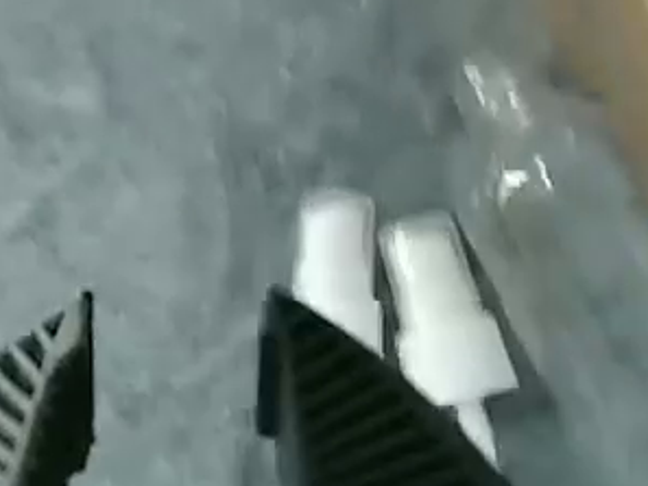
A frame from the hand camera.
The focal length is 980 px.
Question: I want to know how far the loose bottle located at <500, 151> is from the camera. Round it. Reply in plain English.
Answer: The depth of the loose bottle located at <500, 151> is 0.25 metres.

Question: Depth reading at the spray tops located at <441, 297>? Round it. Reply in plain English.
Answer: The distance between the lens and the spray tops located at <441, 297> is 0.23 metres.

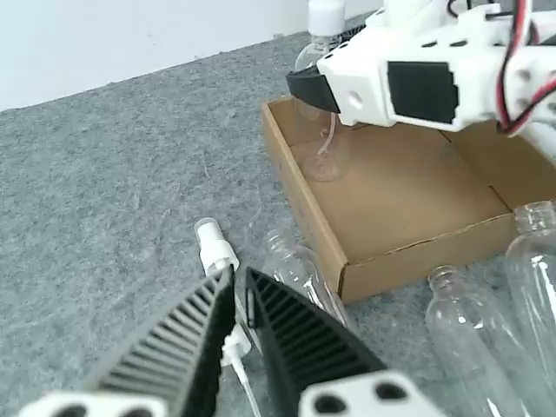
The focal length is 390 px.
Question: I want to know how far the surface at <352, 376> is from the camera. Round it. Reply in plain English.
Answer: The depth of the surface at <352, 376> is 0.08 metres.

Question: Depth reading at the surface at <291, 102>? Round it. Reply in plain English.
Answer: The distance between the lens and the surface at <291, 102> is 0.36 metres.

